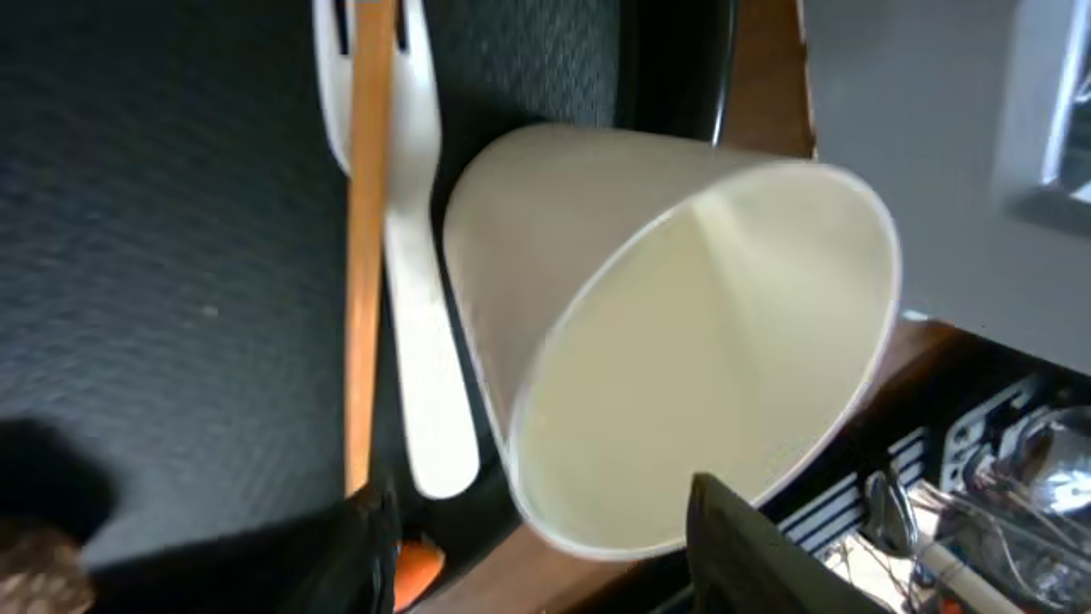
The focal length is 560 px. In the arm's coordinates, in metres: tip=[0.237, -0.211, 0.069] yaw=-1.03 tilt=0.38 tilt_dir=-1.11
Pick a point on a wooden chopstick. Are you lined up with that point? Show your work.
Wooden chopstick: pixel (363, 256)
Where the gripper would land: (541, 504)
Offset right in the image ≈ -0.020 m
Offset up in the image ≈ 0.023 m
Image right, in the arm's axes = (cos(yaw), sin(yaw)) = (cos(-1.03), sin(-1.03)) = (0.515, -0.857)
Image up, in the arm's axes = (-sin(yaw), cos(yaw)) = (0.857, 0.515)
Move = offset right · image right + offset up · image up = -0.020 · (0.515, -0.857) + 0.023 · (0.857, 0.515) = (0.009, 0.029) m
Target = tip + move = (0.237, -0.211) + (0.009, 0.029) = (0.246, -0.182) m
Length of the move = √(0.009² + 0.029²) = 0.030 m
Lined up (within 0.02 m)? 0.030 ≥ 0.02, so no
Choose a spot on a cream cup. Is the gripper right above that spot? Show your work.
Cream cup: pixel (684, 341)
Where the gripper would land: (541, 504)
Offset right in the image ≈ 0.048 m
Offset up in the image ≈ 0.005 m
Image right, in the arm's axes = (cos(yaw), sin(yaw)) = (cos(-1.03), sin(-1.03)) = (0.515, -0.857)
Image up, in the arm's axes = (-sin(yaw), cos(yaw)) = (0.857, 0.515)
Move = offset right · image right + offset up · image up = 0.048 · (0.515, -0.857) + 0.005 · (0.857, 0.515) = (0.029, -0.039) m
Target = tip + move = (0.237, -0.211) + (0.029, -0.039) = (0.266, -0.250) m
Length of the move = √(0.029² + (-0.039)²) = 0.049 m
Lined up (within 0.02 m)? 0.049 ≥ 0.02, so no
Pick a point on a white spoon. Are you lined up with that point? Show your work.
White spoon: pixel (418, 256)
Where the gripper would land: (541, 504)
Offset right in the image ≈ -0.007 m
Offset up in the image ≈ 0.019 m
Image right, in the arm's axes = (cos(yaw), sin(yaw)) = (cos(-1.03), sin(-1.03)) = (0.515, -0.857)
Image up, in the arm's axes = (-sin(yaw), cos(yaw)) = (0.857, 0.515)
Move = offset right · image right + offset up · image up = -0.007 · (0.515, -0.857) + 0.019 · (0.857, 0.515) = (0.013, 0.016) m
Target = tip + move = (0.237, -0.211) + (0.013, 0.016) = (0.250, -0.195) m
Length of the move = √(0.013² + 0.016²) = 0.021 m
Lined up (within 0.02 m)? 0.021 ≥ 0.02, so no
